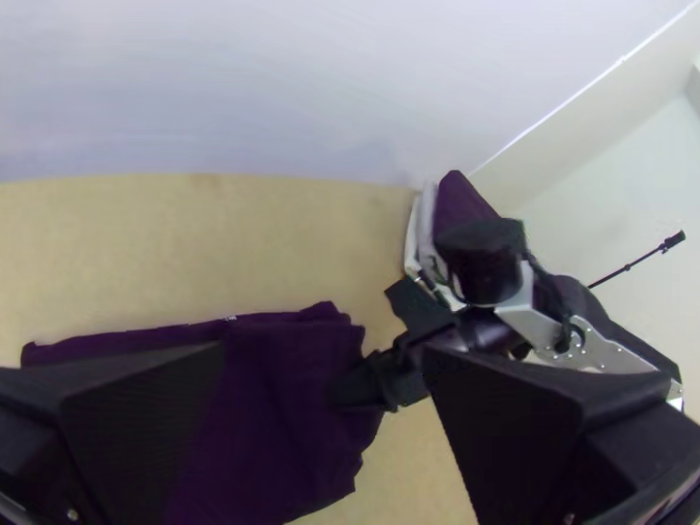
The photo places the surface at (129, 61) at a depth of 291mm.
In this image, the depth of the surface at (552, 252) is roughly 1739mm.
From where the picture was taken, the surface at (417, 106) is about 631mm away.
The distance from the camera to the surface at (475, 439) is 75mm.
Between the surface at (408, 505) and the surface at (166, 367), the one lying at greater depth is the surface at (408, 505).
